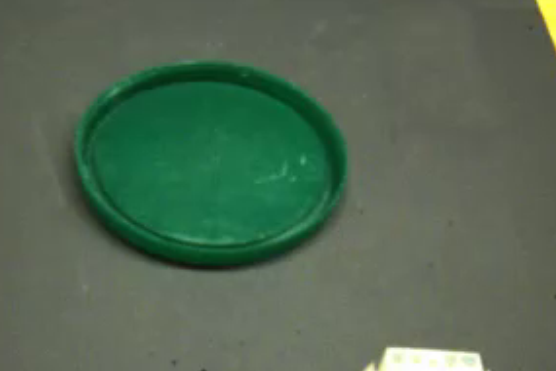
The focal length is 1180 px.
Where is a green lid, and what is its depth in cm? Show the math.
Pixel: (211, 163)
Edges: (79, 164), (344, 164)
Apparent size = 344 - 79 = 265 px
Physical size ≈ 8.2 cm
Distance = focal length * physical size / apparent size = 1180 * 8.2 / 265 = 36.5 cm
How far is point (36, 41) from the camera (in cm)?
40.3
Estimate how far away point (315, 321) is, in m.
0.334
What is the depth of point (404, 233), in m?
0.358
